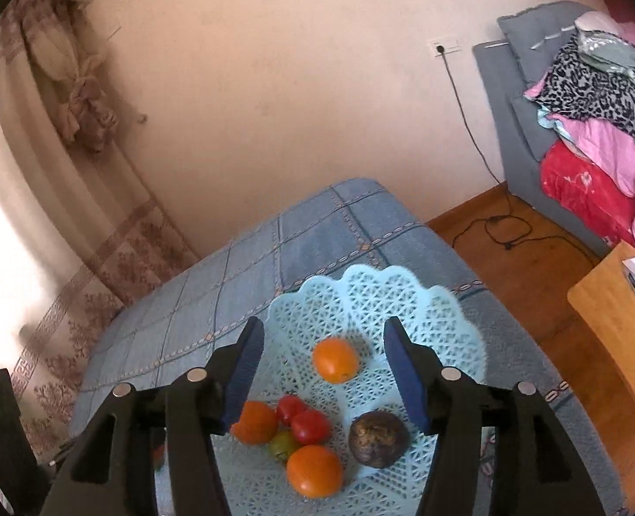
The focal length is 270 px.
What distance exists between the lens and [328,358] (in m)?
0.20

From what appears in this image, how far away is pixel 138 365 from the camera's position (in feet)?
1.25

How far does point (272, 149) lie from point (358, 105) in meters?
0.41

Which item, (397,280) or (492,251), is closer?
(397,280)

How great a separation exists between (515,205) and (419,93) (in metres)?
0.82

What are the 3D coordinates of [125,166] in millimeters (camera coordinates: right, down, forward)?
(-878, -413, 946)

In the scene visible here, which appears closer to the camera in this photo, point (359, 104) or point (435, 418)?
point (435, 418)

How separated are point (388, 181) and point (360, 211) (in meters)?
0.90

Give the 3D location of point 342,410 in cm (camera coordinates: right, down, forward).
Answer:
(1.9, 11.9, 18.6)

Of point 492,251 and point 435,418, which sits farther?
point 492,251

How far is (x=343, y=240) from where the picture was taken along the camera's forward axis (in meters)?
0.36

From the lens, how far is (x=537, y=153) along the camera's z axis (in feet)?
2.88

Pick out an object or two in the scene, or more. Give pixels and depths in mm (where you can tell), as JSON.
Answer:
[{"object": "wooden floor", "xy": [477, 226], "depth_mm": 1241}, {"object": "dark brown round fruit", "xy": [379, 439], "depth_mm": 134}, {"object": "basket", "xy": [369, 283], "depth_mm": 210}, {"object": "curtain", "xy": [62, 78]}]

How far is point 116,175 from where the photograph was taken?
3.052 feet

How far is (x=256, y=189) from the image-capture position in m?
1.16

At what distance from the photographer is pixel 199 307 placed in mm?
430

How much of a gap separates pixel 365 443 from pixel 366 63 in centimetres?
123.1

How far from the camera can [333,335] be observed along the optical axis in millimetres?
234
